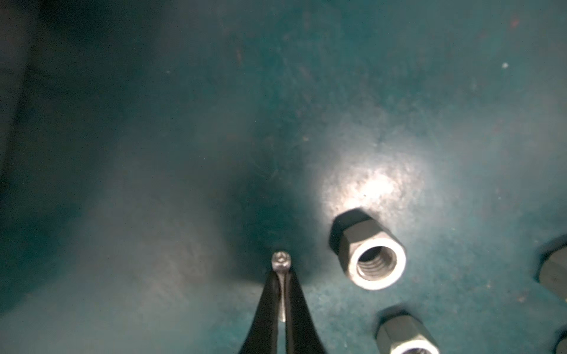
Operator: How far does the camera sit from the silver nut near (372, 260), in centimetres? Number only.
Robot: 9.0
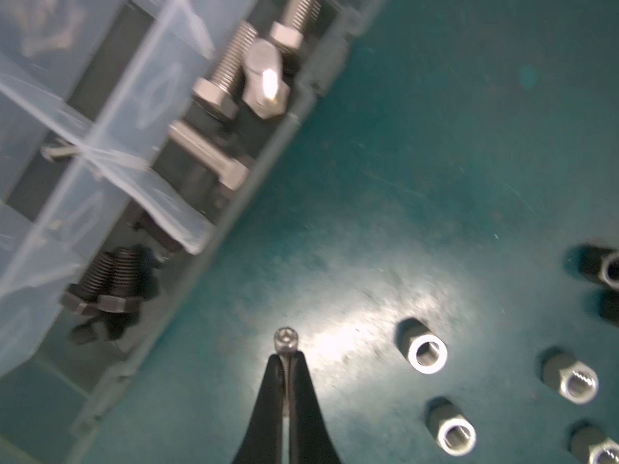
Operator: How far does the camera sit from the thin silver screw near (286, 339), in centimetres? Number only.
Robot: 9.4
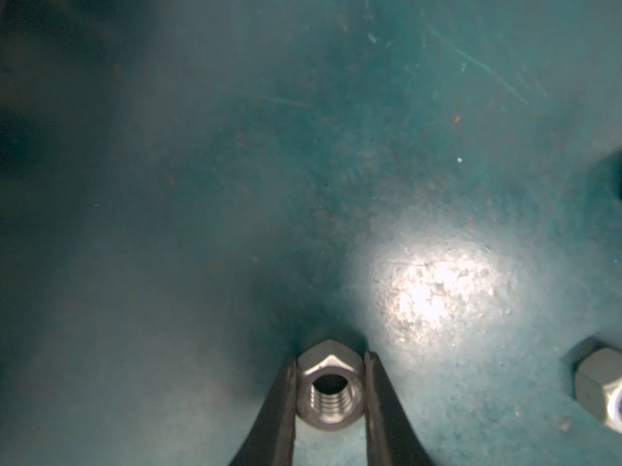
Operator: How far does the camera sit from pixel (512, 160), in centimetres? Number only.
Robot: 8.2
